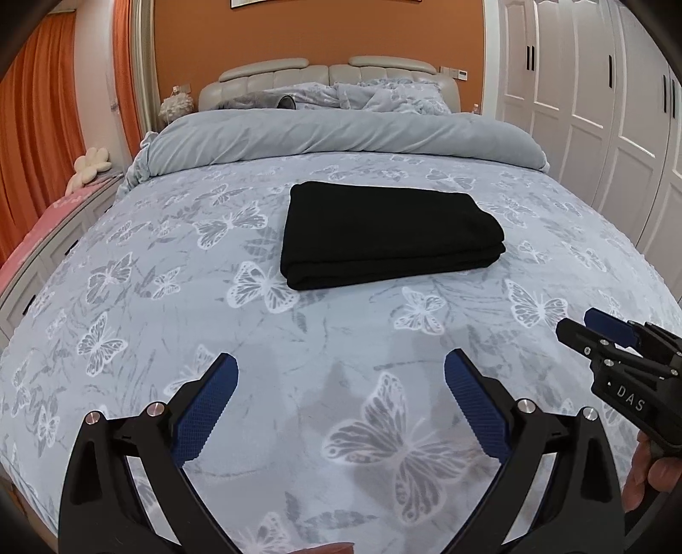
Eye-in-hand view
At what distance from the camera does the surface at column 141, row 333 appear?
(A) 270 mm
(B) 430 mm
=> A
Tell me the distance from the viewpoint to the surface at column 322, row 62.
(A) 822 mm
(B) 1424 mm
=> B
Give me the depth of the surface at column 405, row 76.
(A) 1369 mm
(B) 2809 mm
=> A
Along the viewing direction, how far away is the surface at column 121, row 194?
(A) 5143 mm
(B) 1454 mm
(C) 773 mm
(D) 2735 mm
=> C
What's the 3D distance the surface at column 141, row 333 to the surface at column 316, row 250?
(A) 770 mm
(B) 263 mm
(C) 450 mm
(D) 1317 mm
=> B
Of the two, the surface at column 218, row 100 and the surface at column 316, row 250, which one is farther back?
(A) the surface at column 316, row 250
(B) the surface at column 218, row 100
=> B
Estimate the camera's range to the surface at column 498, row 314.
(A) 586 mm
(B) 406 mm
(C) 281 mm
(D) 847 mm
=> C
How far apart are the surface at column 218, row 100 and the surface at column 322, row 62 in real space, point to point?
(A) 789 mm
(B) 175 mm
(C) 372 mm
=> A
